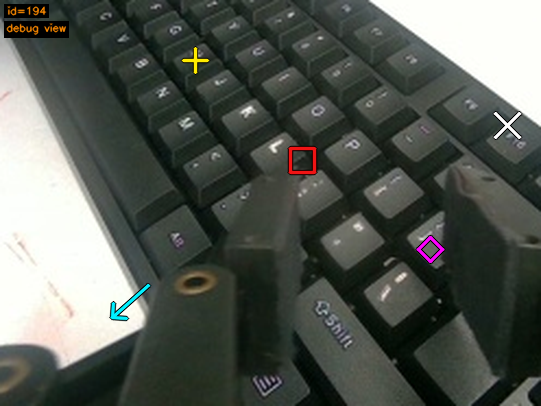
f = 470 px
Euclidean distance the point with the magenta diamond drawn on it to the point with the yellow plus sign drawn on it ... 11.0cm
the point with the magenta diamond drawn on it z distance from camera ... 12.2cm
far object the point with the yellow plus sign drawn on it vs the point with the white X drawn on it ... the point with the yellow plus sign drawn on it
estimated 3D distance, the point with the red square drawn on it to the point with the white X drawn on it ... 6.5cm
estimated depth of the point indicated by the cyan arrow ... 15.0cm
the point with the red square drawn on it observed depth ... 14.4cm
